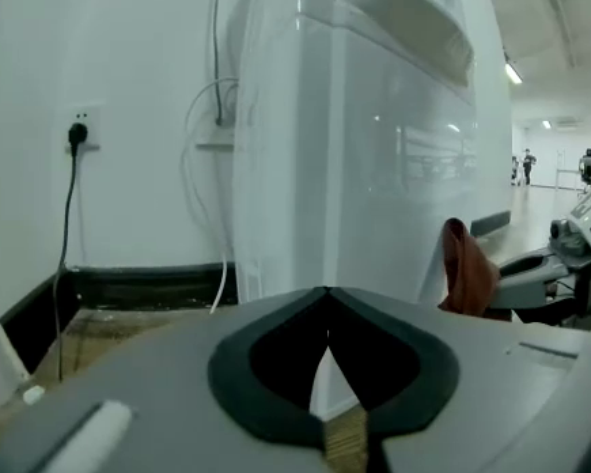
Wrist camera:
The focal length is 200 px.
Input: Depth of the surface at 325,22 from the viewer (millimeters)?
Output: 90mm.
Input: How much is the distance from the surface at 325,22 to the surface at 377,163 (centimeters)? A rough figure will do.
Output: 11cm.
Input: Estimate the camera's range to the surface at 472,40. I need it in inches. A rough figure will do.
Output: 18in.
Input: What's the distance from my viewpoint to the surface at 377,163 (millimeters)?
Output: 141mm.
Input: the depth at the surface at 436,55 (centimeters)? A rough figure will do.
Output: 12cm.
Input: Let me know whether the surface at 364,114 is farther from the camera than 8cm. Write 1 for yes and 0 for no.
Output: 1
